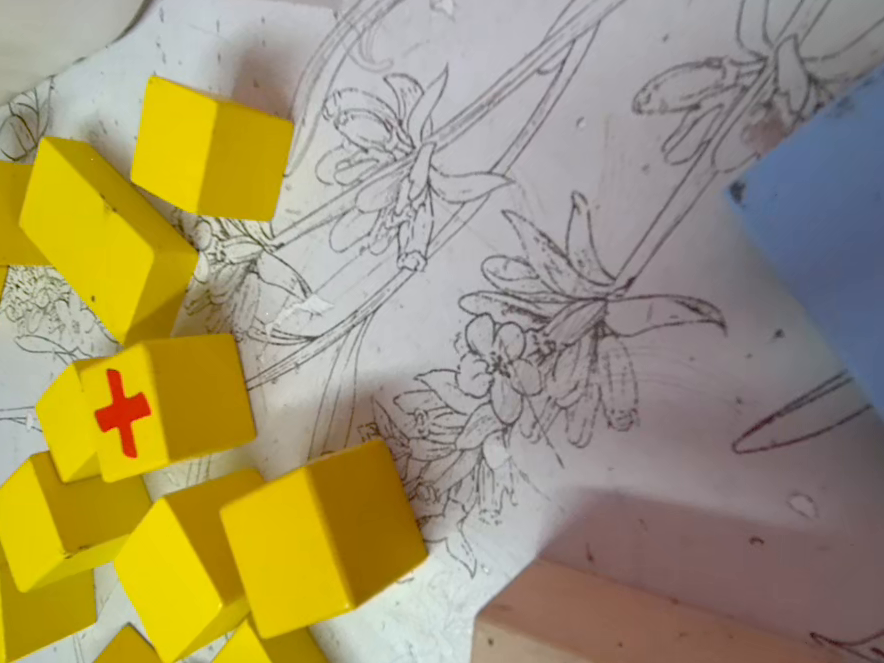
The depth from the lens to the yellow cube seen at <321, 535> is 13.8cm.
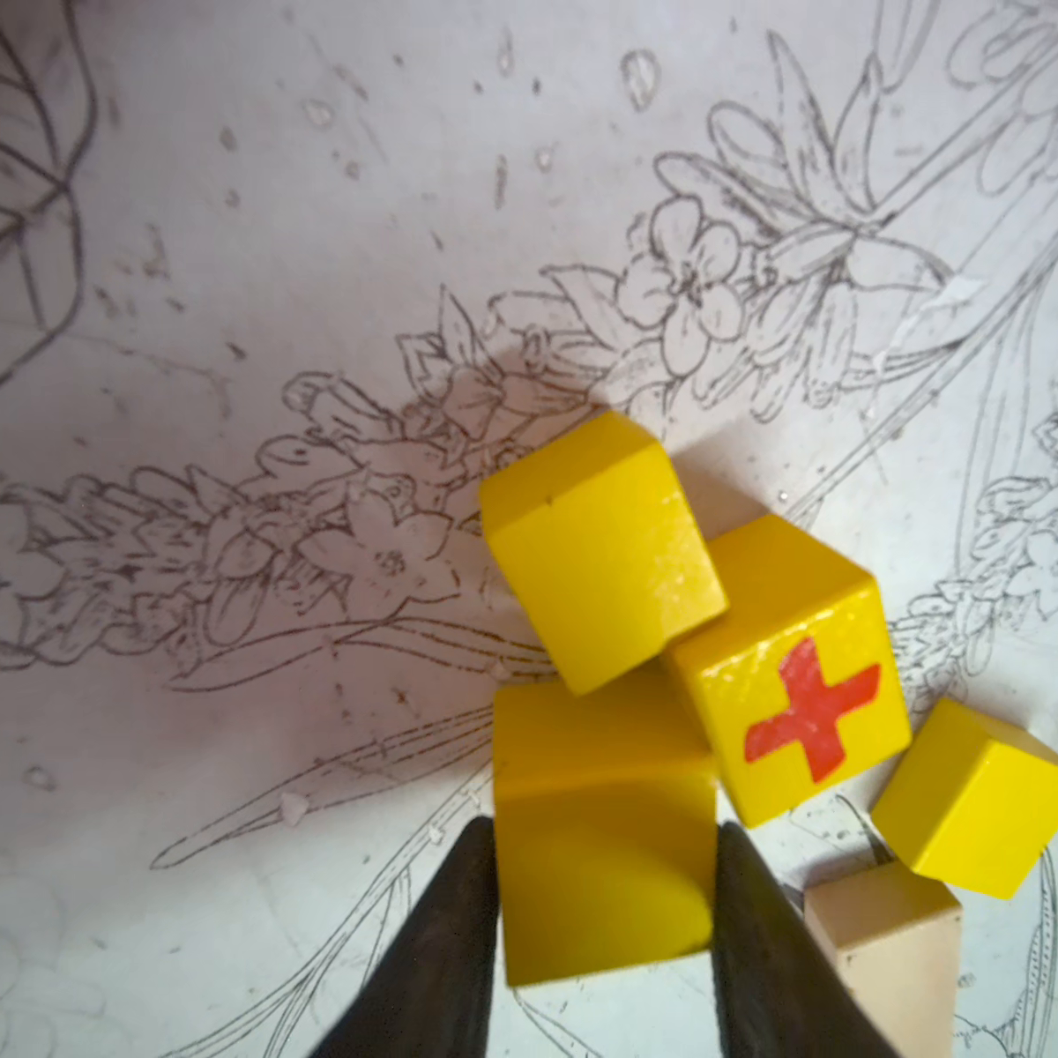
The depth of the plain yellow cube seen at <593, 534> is 7.4cm.
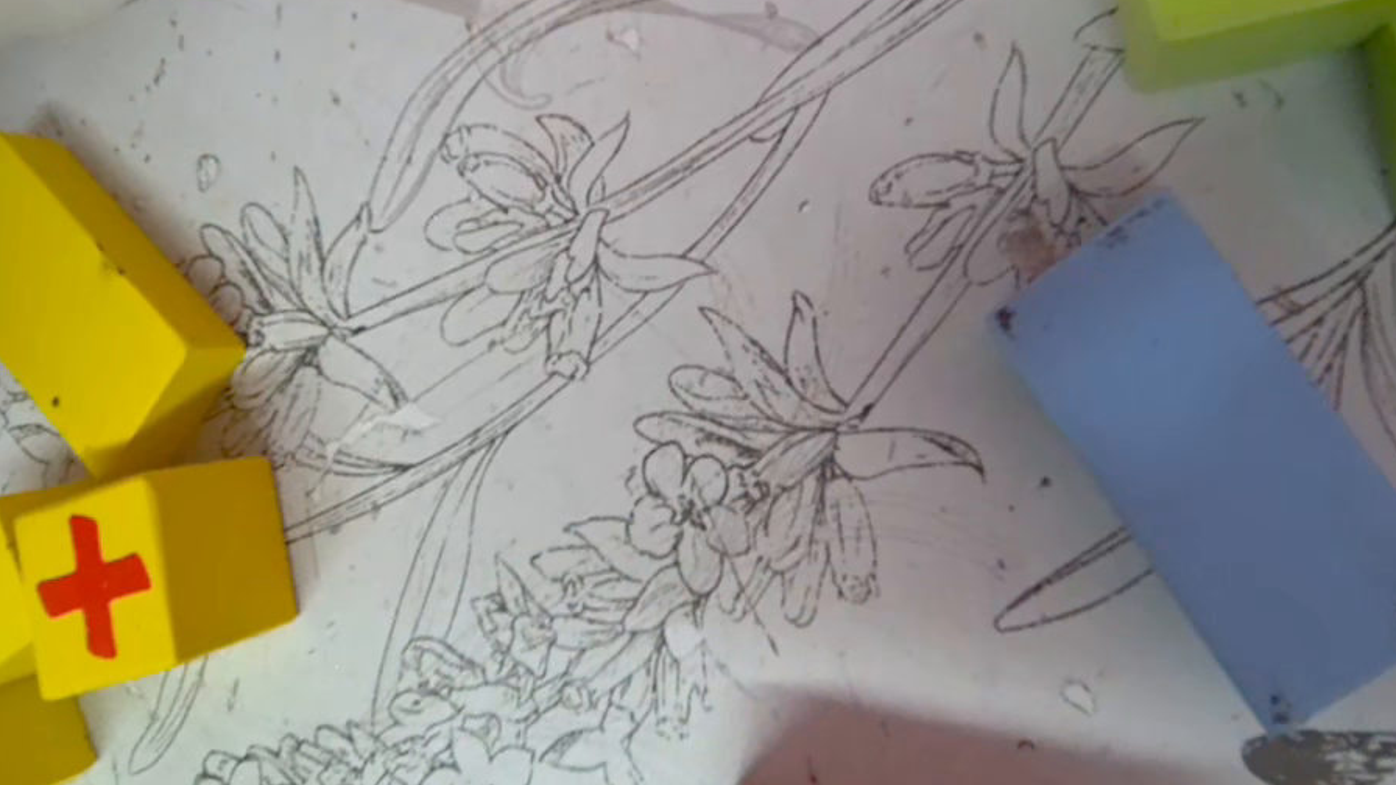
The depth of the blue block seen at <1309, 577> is 13.1cm.
